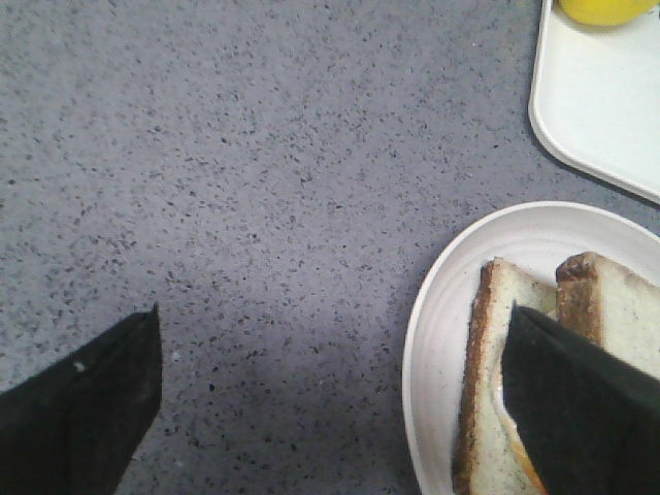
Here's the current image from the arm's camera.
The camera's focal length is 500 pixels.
| distant one of the point at 553,96, the point at 645,243 | The point at 553,96 |
| the point at 317,465 depth (from camera) | 20.7 cm |
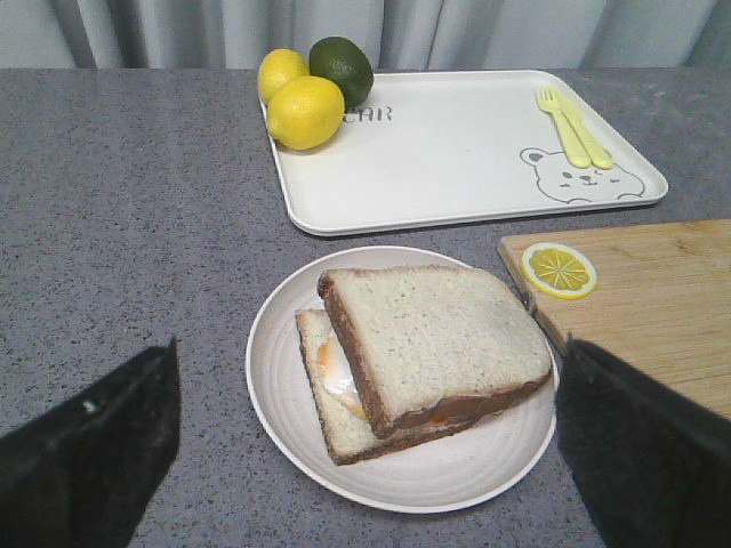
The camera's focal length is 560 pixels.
| distant one of the point at 483,86, the point at 247,113 | The point at 483,86 |
| the point at 216,363 depth (from camera) | 37.0 cm |
